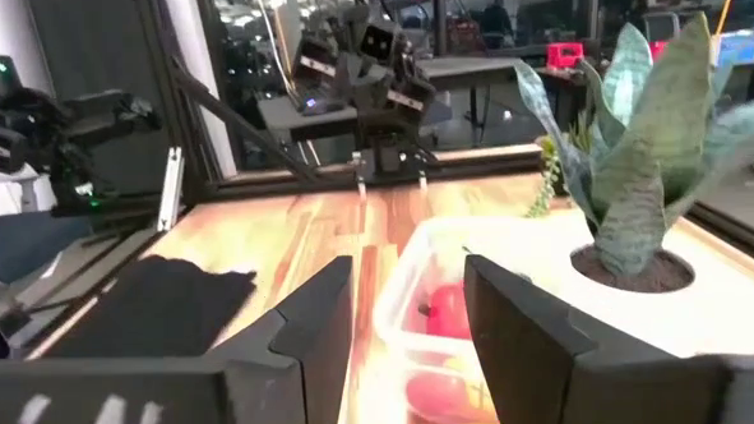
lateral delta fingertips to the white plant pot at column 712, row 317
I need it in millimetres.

Right: 274 mm.

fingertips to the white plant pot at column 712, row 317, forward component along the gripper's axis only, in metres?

0.195 m.

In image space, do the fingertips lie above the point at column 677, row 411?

Yes.

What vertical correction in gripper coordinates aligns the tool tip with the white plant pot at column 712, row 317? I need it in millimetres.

Down: 158 mm.

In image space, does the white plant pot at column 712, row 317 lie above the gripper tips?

No.

